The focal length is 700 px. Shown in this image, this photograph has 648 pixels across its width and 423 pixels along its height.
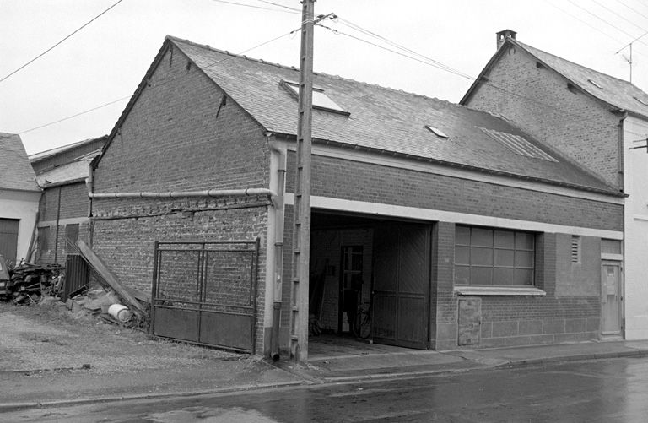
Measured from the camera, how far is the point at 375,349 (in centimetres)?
1681

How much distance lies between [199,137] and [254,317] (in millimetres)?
5156

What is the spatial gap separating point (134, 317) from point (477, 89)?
16.9 meters

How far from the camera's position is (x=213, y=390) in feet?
36.6

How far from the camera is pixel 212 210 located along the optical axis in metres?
15.9

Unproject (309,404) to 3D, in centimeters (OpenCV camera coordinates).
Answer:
(-22, 282, 1021)

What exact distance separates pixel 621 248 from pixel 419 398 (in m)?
13.9

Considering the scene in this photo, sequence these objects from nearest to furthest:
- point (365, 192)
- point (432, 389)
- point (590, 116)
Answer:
1. point (432, 389)
2. point (365, 192)
3. point (590, 116)

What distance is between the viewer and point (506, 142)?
73.2 feet

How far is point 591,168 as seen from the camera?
23172 millimetres

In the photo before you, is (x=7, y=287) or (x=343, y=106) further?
(x=7, y=287)

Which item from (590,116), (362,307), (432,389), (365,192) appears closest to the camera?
(432,389)

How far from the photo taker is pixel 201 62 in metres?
17.6

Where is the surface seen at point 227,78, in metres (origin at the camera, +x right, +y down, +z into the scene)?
(-2.34, -3.21, 16.98)

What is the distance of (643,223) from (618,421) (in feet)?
51.1

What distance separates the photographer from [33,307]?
66.8 feet

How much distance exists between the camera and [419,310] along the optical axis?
17.1 meters

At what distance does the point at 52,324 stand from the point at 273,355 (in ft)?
23.1

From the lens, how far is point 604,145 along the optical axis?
2292cm

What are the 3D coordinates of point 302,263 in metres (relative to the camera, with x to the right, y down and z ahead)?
(-0.41, 0.97, 13.23)

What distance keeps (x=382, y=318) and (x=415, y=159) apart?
14.3ft

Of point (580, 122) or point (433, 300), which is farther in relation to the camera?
point (580, 122)

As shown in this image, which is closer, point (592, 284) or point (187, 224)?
point (187, 224)
